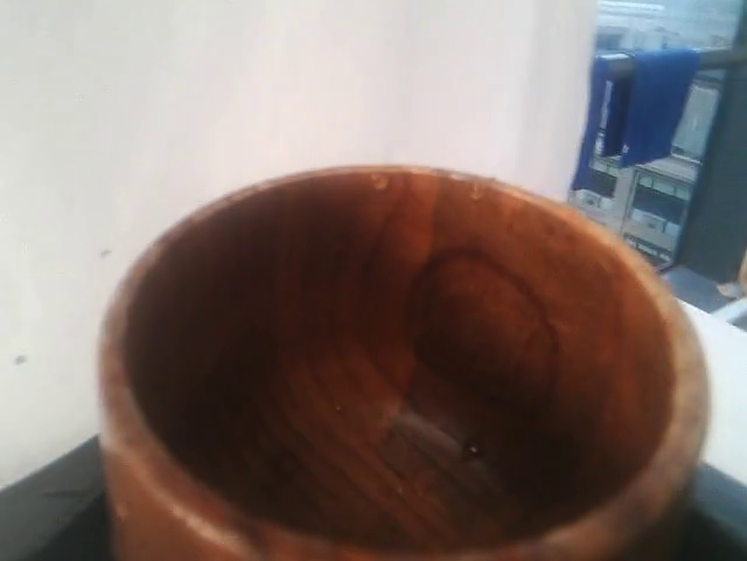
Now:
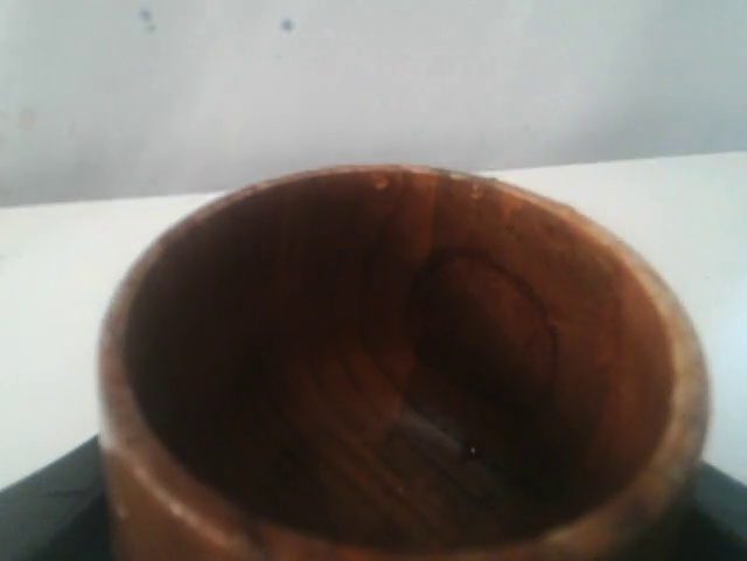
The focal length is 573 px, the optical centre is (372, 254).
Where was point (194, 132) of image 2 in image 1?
out of view
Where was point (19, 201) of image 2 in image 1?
out of view
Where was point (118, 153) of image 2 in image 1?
out of view
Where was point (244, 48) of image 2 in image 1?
out of view
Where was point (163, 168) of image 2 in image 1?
out of view
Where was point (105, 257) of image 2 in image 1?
out of view
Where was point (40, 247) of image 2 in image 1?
out of view
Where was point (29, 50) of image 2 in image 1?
out of view
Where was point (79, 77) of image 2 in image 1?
out of view
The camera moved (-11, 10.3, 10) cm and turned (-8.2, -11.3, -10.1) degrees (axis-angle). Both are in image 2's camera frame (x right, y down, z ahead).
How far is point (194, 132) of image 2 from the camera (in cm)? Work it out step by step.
In image 1: out of view, so can't triangulate
Estimated depth ≈ 34.5 cm
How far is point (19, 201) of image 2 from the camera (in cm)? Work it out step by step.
In image 1: out of view, so can't triangulate
Estimated depth ≈ 33.3 cm
